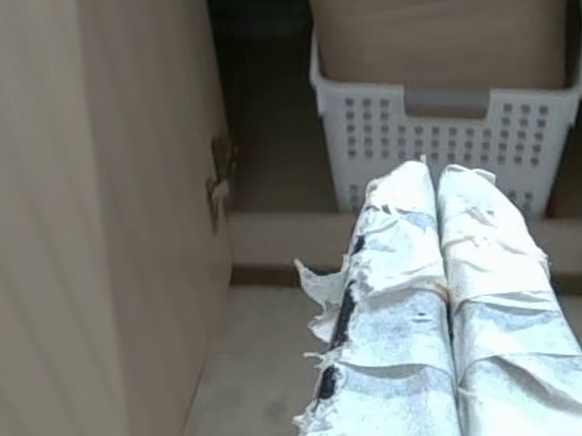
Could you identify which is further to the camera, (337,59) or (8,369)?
(337,59)

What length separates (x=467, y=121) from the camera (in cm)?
80.6

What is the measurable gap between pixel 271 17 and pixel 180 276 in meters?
0.60

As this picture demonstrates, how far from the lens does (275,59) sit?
46.87 inches

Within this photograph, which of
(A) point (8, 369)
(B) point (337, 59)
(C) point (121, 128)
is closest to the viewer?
(A) point (8, 369)

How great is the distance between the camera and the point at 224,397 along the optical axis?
893 mm

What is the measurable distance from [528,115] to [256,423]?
407 millimetres

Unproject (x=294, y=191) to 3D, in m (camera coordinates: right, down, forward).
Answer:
(0.006, -0.029, 0.963)

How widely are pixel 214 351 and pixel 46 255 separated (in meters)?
0.44

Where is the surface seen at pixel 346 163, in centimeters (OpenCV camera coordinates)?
(5.9, -5.6, 87.4)

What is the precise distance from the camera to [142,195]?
67.4 cm

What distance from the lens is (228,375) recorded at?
35.90 inches

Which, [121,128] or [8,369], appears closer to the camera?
[8,369]

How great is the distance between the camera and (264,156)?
1.03 metres

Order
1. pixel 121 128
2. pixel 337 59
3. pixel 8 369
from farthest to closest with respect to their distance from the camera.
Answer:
pixel 337 59, pixel 121 128, pixel 8 369

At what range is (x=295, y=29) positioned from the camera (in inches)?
48.73

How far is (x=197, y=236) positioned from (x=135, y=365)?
6.83 inches

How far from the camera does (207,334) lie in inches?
34.71

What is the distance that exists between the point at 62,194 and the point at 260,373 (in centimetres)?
42.6

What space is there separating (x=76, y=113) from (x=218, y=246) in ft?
1.17

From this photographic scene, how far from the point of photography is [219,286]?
0.91 metres

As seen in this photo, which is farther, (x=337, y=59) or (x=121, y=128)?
(x=337, y=59)

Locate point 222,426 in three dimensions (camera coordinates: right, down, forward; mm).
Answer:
(-68, 211, 867)
